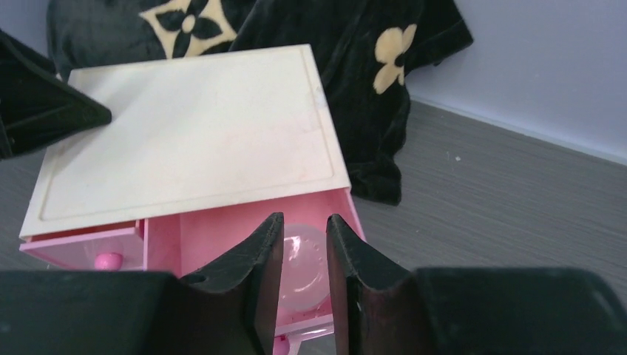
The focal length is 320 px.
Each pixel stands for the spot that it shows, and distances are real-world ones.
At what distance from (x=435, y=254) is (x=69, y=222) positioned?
426 mm

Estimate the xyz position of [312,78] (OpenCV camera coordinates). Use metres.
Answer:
(0.003, -0.094, 0.294)

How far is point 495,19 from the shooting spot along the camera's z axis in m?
0.467

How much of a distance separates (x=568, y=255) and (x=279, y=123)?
0.467m

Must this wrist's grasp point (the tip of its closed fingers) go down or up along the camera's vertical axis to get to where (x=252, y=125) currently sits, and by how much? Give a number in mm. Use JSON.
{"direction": "up", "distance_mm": 65}

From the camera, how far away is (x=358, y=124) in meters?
0.445

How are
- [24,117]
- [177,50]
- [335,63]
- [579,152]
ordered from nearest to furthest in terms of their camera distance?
1. [24,117]
2. [335,63]
3. [177,50]
4. [579,152]

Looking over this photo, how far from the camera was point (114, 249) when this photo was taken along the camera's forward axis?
243mm

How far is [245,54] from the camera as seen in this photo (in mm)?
313

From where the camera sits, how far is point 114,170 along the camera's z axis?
0.791 feet

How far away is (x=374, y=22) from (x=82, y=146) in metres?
0.347

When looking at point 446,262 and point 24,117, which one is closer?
point 24,117

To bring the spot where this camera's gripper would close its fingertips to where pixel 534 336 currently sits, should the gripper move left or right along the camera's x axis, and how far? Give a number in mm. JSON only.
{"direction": "right", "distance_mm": 24}

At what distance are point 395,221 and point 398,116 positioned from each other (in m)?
0.164

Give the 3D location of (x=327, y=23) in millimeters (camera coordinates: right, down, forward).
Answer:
(23, -194, 391)

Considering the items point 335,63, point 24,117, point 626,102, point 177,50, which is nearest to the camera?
point 24,117

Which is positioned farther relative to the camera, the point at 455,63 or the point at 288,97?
the point at 455,63

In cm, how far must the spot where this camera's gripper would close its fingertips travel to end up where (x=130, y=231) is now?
14.3

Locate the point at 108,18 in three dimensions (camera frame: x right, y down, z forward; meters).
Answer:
(-0.294, -0.238, 0.462)

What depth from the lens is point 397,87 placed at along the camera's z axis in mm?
466

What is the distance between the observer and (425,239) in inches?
18.39

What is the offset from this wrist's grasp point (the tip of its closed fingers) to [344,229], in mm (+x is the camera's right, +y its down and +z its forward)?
(16, -1, -33)

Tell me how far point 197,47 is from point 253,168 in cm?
27.9

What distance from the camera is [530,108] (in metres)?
0.553

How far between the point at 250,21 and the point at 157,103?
18.9 centimetres

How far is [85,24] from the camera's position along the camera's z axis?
1.571ft

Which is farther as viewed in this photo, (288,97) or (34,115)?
(288,97)
